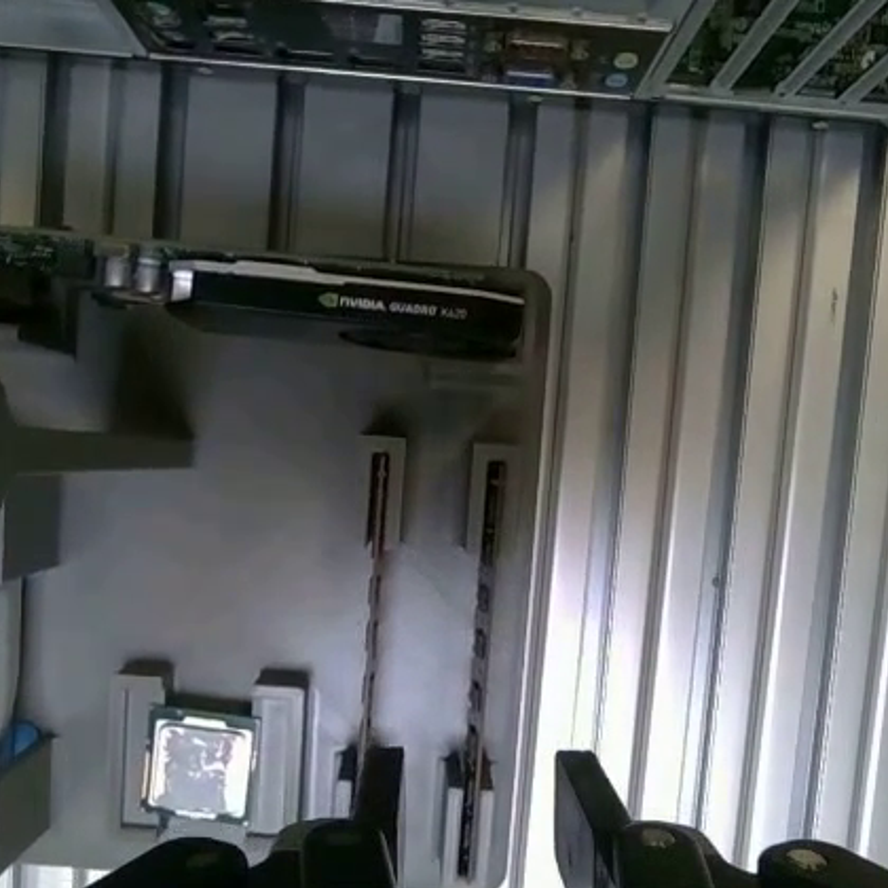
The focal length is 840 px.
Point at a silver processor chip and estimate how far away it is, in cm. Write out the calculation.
Pixel: (199, 766)
Endpoints: (194, 819), (205, 712)
Span in pixels = √((205 - 194)² + (819 - 712)²) = 108 px
Real span ≈ 3.6 cm
Depth = focal length × real span / span in pixels = 840 × 3.6 / 108 = 28.0 cm
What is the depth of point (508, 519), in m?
0.282
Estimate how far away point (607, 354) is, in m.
0.282
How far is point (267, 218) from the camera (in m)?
0.279
